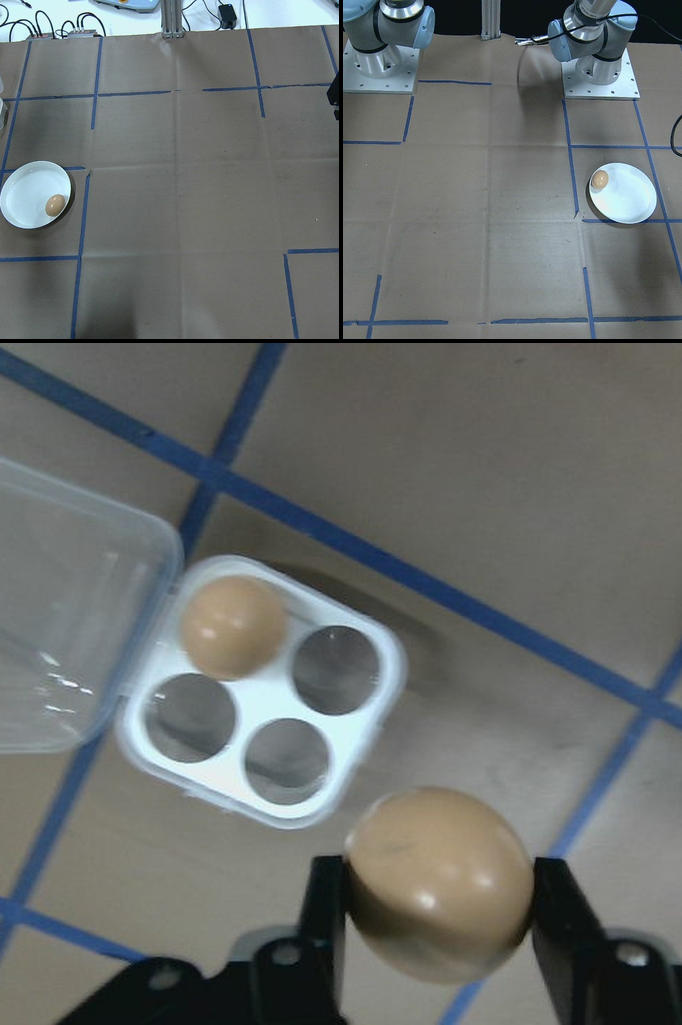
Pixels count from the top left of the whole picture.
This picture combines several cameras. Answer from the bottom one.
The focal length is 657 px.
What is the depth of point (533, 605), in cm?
33.5
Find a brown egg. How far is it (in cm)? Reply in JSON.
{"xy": [439, 883], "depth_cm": 13.6}
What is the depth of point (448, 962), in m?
0.14
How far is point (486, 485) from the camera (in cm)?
31.9
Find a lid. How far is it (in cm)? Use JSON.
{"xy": [36, 615], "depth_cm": 30.1}
